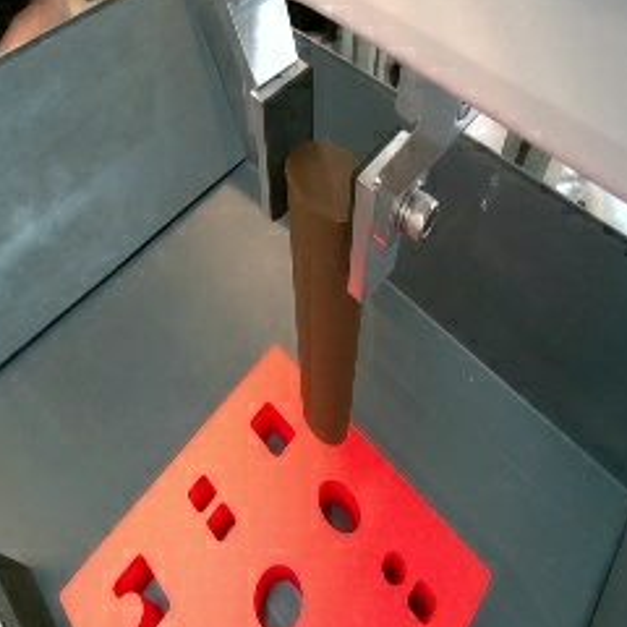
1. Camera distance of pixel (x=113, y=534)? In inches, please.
12.5 in
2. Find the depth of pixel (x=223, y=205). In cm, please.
55.2 cm
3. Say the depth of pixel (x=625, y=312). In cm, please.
31.0 cm
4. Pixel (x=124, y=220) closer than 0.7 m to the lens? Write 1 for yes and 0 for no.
1
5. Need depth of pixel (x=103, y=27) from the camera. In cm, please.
49.5 cm
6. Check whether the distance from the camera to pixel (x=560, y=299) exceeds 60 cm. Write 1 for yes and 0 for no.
0
